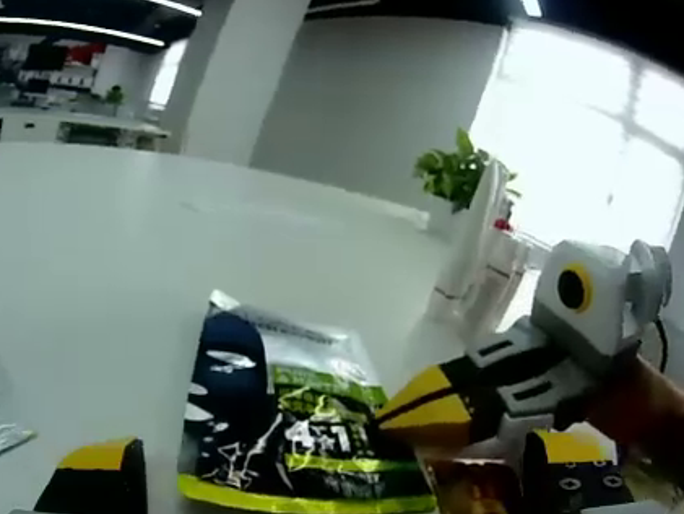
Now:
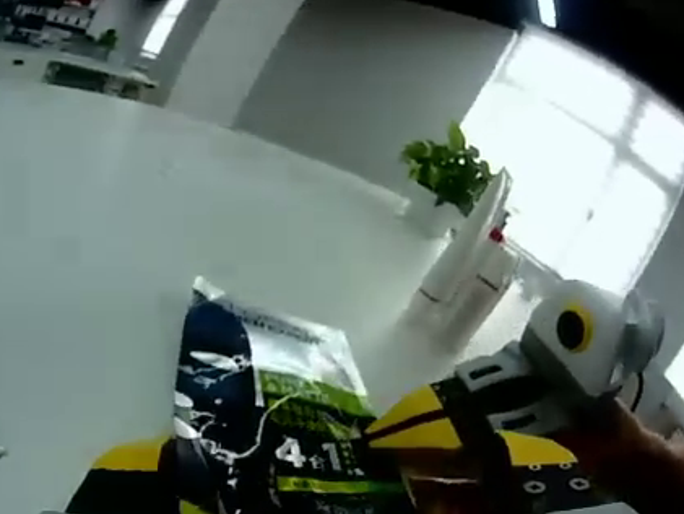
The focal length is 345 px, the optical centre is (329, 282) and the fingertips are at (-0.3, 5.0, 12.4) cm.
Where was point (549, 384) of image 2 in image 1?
[564, 351]
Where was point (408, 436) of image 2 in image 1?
[418, 415]
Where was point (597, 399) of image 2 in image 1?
[613, 358]
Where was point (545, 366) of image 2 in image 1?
[557, 334]
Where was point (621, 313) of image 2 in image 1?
[623, 264]
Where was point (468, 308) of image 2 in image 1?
[482, 299]
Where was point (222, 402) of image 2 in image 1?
[234, 391]
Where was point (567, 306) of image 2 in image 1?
[564, 267]
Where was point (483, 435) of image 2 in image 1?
[494, 408]
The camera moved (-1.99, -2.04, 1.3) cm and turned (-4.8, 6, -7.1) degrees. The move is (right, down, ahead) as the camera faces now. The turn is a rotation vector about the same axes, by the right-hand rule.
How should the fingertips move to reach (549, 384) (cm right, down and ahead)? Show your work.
Same point in image 1: (564, 351)
Lens distortion: too large to triangulate
Depth by eye ≈ 18.2 cm
Right of the camera ≈ 14.2 cm
Down from the camera ≈ 6.5 cm
From the fingertips = (right, down, depth) - fingertips = (14.2, 6.5, 18.2) - (-0.3, 5.0, 12.4) = (14.5, 1.5, 5.8) cm
Is that point where the fingertips would close? no
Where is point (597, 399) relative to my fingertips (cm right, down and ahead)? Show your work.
Same point in image 1: (613, 358)
Lens distortion: too large to triangulate
Depth by eye ≈ 15.0 cm
Right of the camera ≈ 15.9 cm
Down from the camera ≈ 6.9 cm
From the fingertips = (right, down, depth) - fingertips = (15.9, 6.9, 15.0) - (-0.3, 5.0, 12.4) = (16.2, 1.9, 2.6) cm
Is that point where the fingertips would close? no
